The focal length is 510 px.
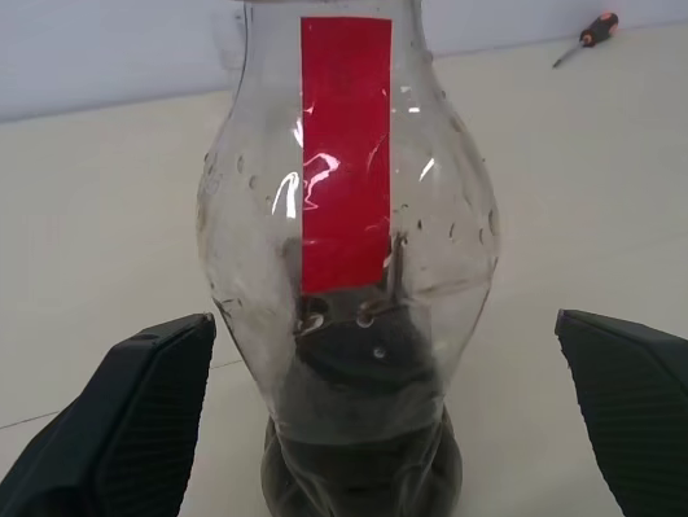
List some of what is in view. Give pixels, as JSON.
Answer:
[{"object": "drink", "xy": [362, 483]}]

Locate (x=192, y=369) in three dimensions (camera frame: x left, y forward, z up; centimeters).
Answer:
(2.6, 8.8, -2.0)

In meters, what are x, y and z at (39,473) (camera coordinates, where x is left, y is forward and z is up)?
(0.034, 0.056, -0.024)

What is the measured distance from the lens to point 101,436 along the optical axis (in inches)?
2.36

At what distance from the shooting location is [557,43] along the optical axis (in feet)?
1.99

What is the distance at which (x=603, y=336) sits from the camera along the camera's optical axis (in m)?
0.09

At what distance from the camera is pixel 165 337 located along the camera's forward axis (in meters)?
0.08

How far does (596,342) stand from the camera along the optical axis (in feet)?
0.29

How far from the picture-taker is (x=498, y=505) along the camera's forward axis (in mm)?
148

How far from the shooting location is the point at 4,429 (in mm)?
185

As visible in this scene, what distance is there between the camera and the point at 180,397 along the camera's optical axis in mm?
81
